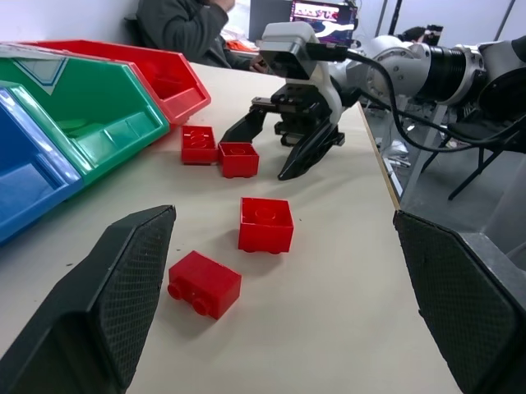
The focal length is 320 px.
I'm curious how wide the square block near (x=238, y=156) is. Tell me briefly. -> The square block near (x=238, y=156) measures 3.4 centimetres across.
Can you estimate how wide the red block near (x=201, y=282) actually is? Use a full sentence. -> Side to side, the width of the red block near (x=201, y=282) is about 2.5 centimetres.
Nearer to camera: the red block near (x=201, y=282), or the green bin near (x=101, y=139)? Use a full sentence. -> Between the red block near (x=201, y=282) and the green bin near (x=101, y=139), the one that comes first in depth is the red block.
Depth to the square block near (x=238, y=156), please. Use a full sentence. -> The z-distance from the camera to the square block near (x=238, y=156) is 28.2 centimetres.
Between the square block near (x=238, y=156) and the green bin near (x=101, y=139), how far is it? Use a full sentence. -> A straight line from the green bin near (x=101, y=139) to the square block near (x=238, y=156) would be 10.8 centimetres long.
